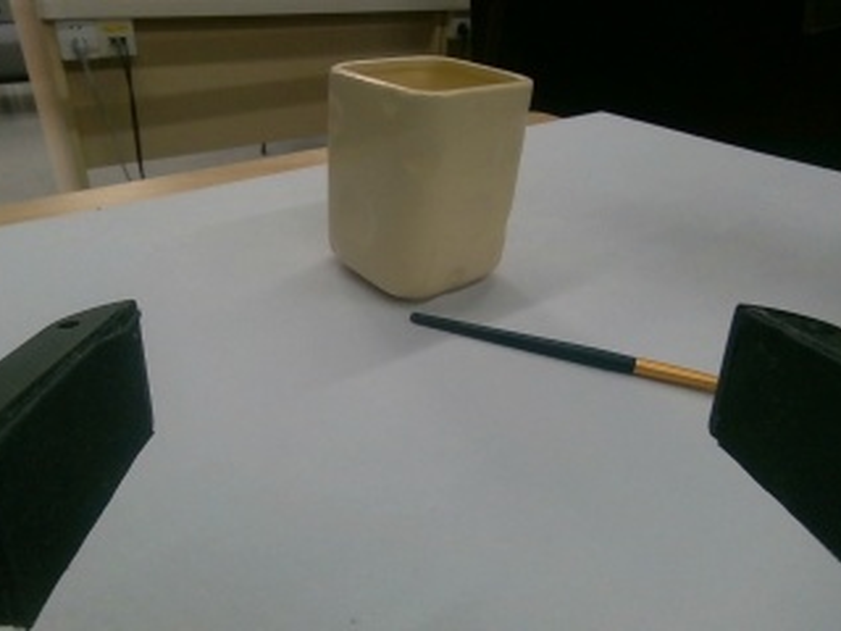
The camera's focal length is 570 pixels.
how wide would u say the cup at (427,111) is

9.9 cm

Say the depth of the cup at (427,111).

25.2 cm

